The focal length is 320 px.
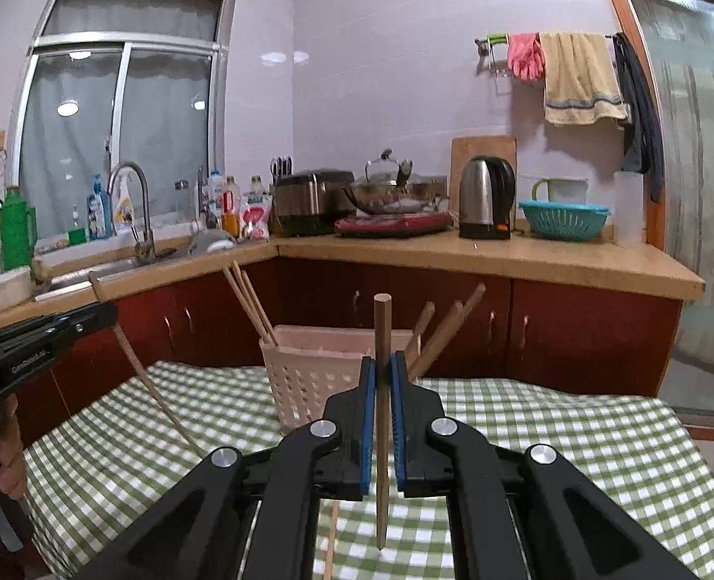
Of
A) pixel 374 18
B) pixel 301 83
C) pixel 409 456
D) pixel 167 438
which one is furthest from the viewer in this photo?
pixel 301 83

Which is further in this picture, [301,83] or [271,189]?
[301,83]

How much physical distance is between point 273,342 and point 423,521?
0.259 metres

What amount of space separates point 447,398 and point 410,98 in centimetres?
123.4

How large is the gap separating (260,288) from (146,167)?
98.6 centimetres

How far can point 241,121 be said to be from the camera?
1.423m

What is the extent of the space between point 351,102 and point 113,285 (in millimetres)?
1322

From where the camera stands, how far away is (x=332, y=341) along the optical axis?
1.336ft

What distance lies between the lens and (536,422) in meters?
0.376

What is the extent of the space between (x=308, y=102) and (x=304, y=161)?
348mm

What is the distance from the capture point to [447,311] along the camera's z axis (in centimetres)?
70.5

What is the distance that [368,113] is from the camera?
1346 mm

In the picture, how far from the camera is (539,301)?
563 mm

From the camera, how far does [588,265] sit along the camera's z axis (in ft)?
1.558

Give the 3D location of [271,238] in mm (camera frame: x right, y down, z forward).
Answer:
(-330, -197, 1187)

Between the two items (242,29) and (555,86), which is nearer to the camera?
(555,86)

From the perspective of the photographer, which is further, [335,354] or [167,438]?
[167,438]

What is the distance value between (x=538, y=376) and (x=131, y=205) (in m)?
1.573

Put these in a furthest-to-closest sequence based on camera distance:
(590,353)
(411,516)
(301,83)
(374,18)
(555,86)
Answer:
(301,83) > (374,18) > (555,86) > (590,353) > (411,516)

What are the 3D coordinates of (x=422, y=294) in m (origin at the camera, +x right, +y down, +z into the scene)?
(0.153, 0.010, 0.736)

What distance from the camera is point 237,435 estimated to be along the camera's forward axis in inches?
16.30

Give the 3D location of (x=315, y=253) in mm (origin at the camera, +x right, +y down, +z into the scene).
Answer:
(-120, -104, 918)

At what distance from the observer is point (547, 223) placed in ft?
2.532
